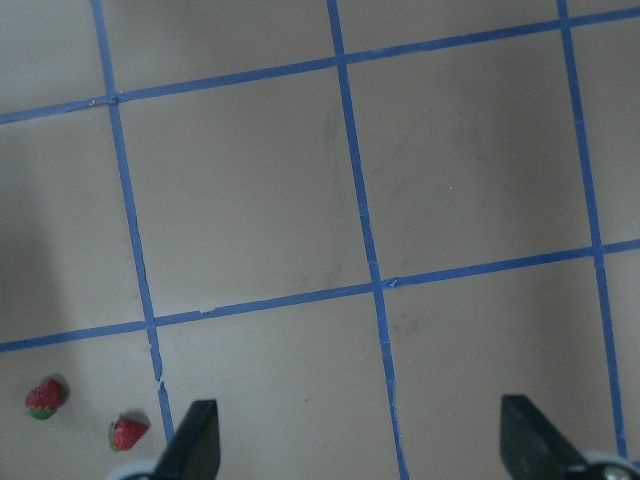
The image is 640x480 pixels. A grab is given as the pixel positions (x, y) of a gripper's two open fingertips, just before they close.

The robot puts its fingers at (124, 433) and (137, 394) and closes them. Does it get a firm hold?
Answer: No

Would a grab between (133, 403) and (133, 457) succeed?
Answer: Yes

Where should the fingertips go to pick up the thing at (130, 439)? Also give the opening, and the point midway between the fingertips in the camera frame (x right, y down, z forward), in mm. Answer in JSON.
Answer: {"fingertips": [[110, 413], [147, 445]], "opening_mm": 51, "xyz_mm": [-204, 200, 492]}

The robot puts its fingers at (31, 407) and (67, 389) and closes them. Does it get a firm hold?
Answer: Yes

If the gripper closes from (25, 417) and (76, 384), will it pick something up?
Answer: Yes

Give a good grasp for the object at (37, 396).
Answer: [[24, 416], [75, 383]]

